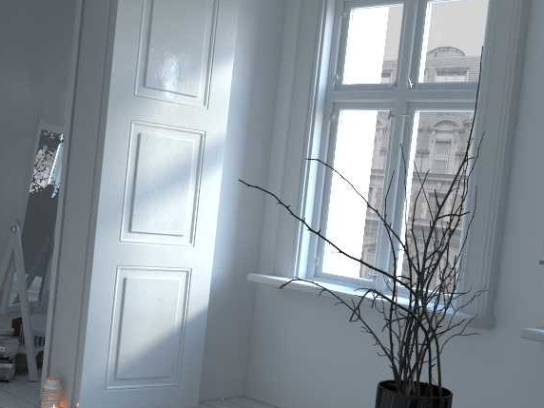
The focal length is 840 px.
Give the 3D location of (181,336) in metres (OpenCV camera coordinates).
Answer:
(-0.47, 0.69, 4.44)

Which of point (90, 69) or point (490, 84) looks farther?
point (90, 69)

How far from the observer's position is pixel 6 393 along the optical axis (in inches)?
179

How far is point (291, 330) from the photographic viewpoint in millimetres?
4746

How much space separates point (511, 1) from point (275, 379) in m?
2.42

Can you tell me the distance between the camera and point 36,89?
7.25 m

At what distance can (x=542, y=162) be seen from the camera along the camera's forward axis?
3.70m

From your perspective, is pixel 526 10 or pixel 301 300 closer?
pixel 526 10

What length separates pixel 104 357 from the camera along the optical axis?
13.8 feet

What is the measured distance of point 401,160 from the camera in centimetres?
434

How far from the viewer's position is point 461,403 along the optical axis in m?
3.90

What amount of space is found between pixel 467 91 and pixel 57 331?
2366 mm

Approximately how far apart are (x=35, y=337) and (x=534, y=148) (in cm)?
304

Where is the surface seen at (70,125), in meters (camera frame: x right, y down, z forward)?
(-1.01, -0.40, 4.39)

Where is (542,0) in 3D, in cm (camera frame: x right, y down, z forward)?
(122, -92, 376)

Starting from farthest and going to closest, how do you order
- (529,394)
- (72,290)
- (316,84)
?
1. (316,84)
2. (72,290)
3. (529,394)

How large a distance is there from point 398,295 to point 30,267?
2280mm

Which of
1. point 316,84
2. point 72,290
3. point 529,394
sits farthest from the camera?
point 316,84

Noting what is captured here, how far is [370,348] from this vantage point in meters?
4.32

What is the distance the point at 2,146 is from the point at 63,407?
3.39m

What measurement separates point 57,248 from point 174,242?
1.93ft

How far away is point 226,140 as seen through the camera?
15.6 feet

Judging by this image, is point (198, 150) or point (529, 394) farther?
point (198, 150)
